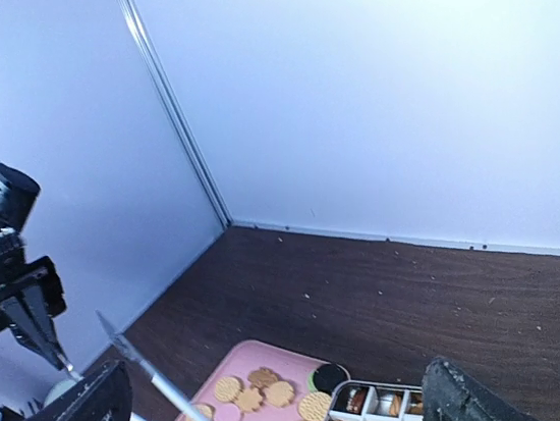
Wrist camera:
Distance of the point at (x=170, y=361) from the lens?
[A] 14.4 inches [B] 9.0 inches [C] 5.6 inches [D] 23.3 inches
[D] 23.3 inches
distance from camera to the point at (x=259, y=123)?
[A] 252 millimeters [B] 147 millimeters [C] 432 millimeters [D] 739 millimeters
[D] 739 millimeters
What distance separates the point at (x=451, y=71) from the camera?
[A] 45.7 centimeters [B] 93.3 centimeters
[A] 45.7 centimeters
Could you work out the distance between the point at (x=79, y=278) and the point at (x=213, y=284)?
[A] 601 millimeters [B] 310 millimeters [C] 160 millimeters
[B] 310 millimeters
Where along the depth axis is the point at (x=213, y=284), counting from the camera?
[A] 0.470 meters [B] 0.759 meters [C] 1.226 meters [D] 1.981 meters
[B] 0.759 meters
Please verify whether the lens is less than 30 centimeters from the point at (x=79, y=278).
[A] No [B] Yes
[A] No
